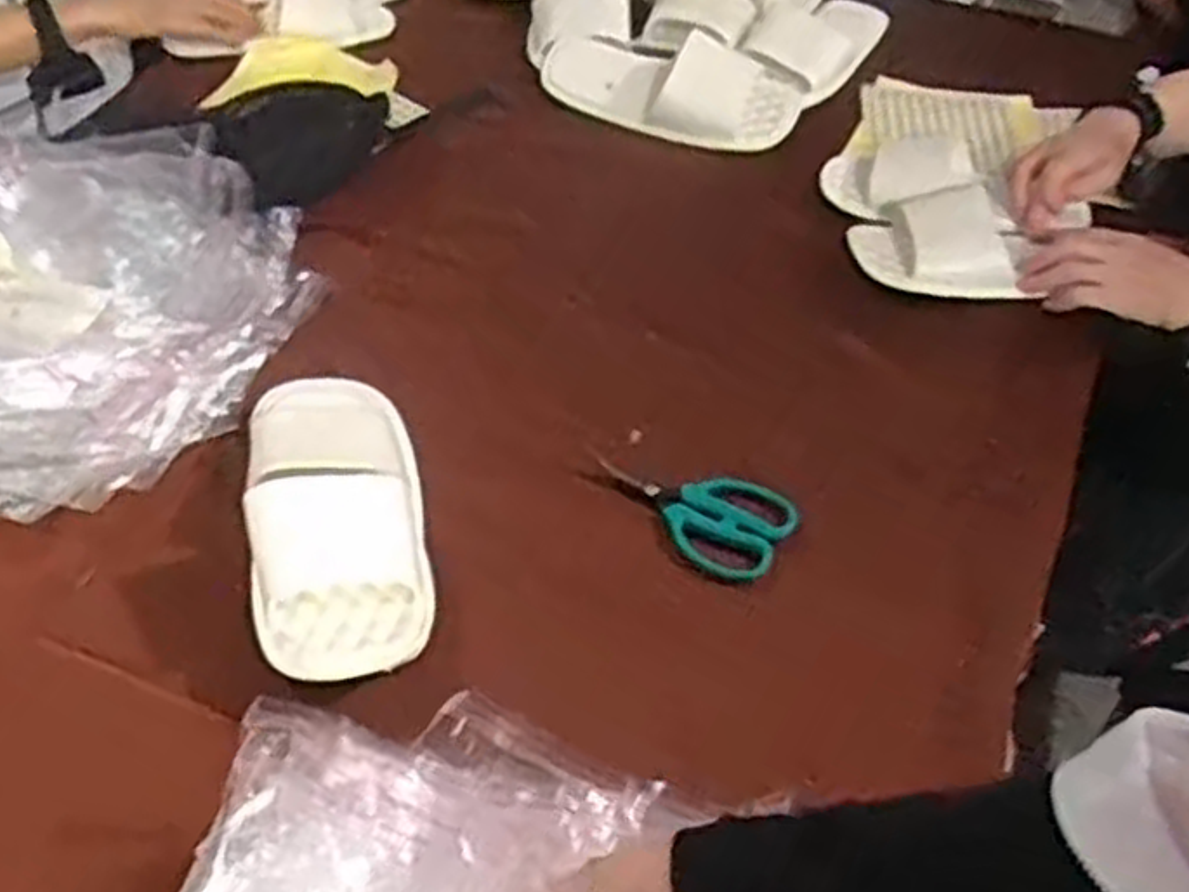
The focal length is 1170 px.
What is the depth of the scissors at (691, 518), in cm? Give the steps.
Edge pixels: (607, 479), (797, 508)
Actual size across the view ≈ 13.8 cm
Size in the image = sqrt((797 - 607)^2 + (508 - 479)^2) = 192 px
Distance from the camera = focal length * actual size / size in the image = 1170 * 13.8 / 192 = 84.1 cm
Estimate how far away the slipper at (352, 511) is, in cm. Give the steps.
Edge pixels: (313, 377), (350, 681)
Actual size across the view ≈ 20.3 cm
Size in the image = sqrt((350 - 313)^2 + (681 - 377)^2) = 306 px
Distance from the camera = focal length * actual size / size in the image = 1170 * 20.3 / 306 = 77.6 cm
